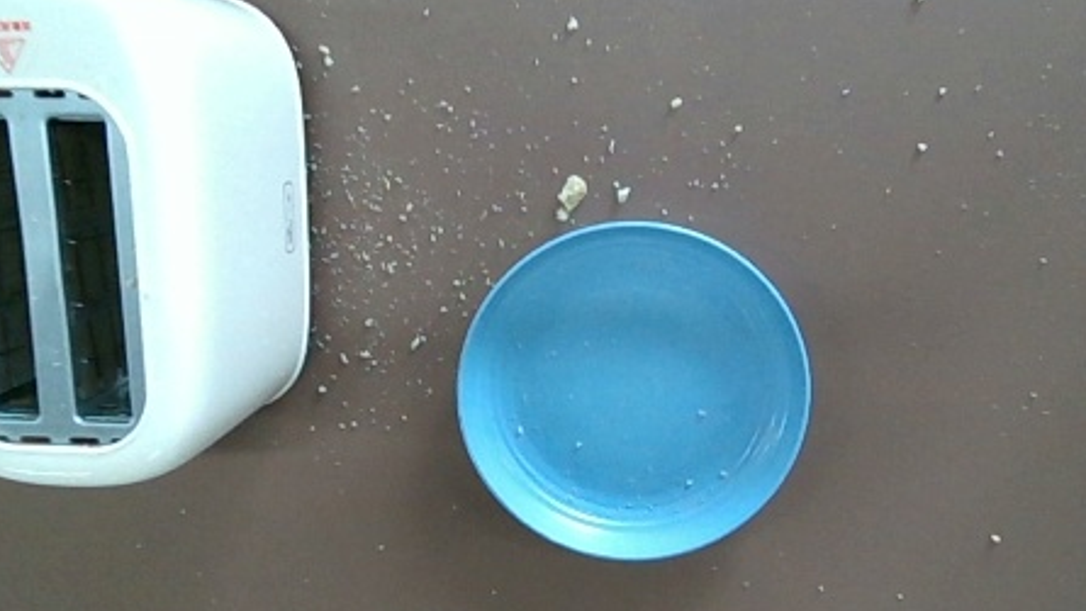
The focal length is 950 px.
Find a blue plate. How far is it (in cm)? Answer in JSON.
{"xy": [634, 371], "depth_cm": 54.4}
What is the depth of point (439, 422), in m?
0.562
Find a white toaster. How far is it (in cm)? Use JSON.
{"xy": [93, 122], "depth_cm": 38.8}
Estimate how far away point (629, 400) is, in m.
0.548
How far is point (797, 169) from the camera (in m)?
0.517
